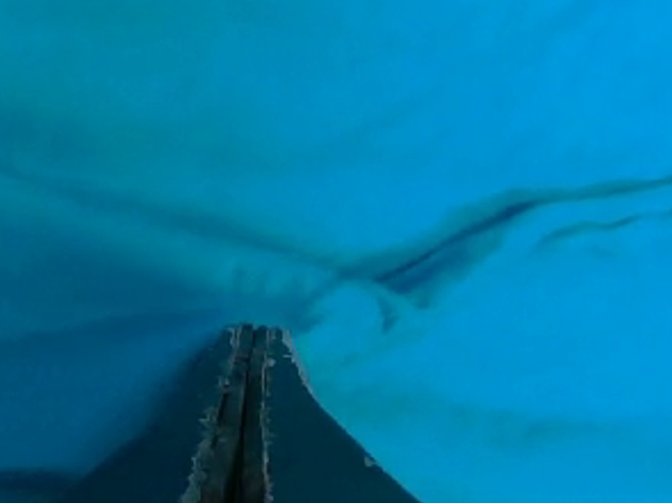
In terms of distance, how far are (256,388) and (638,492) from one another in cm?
20.3

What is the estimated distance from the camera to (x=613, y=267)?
0.264m

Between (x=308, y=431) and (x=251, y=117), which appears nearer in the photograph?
(x=308, y=431)

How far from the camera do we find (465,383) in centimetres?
23.3

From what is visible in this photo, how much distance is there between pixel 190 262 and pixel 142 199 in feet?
0.055

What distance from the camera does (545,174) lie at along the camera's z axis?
0.795 ft

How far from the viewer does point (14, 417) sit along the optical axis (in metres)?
0.162

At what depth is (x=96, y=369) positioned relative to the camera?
17.0 centimetres

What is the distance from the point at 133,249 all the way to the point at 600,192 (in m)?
0.144

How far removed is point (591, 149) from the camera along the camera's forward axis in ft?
0.829

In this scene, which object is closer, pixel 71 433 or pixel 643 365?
pixel 71 433

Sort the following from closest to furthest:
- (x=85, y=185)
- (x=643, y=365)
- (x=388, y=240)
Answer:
(x=85, y=185) < (x=388, y=240) < (x=643, y=365)

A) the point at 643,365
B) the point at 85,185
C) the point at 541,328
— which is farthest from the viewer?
the point at 643,365

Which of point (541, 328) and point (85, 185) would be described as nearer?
point (85, 185)

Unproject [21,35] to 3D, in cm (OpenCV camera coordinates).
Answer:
(-5.5, -3.8, 15.2)

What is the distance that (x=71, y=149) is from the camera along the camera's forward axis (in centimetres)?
16.1

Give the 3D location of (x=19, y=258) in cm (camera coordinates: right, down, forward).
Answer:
(-5.7, 0.1, 15.8)

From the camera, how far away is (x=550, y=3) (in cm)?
23.4

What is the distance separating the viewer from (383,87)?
0.672ft

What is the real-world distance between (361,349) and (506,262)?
5.0 centimetres

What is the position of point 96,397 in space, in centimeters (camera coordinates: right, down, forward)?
(-4.6, 2.8, 17.1)

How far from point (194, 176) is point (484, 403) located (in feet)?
0.347

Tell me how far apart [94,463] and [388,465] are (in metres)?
0.077
